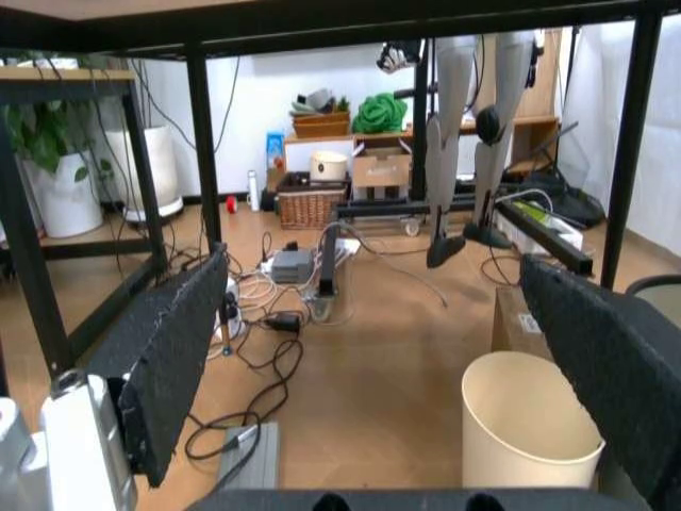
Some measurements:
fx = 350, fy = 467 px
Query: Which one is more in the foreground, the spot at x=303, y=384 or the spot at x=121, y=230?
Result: the spot at x=303, y=384
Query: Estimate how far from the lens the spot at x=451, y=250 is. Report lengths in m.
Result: approximately 1.21 metres
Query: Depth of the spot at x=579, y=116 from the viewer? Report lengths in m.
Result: approximately 2.01 metres
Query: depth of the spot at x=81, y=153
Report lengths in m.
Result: approximately 2.25 metres
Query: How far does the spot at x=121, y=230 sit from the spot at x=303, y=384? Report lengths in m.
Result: approximately 1.92 metres
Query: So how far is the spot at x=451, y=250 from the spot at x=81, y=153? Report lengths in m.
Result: approximately 2.40 metres
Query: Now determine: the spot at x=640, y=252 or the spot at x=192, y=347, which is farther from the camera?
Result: the spot at x=640, y=252
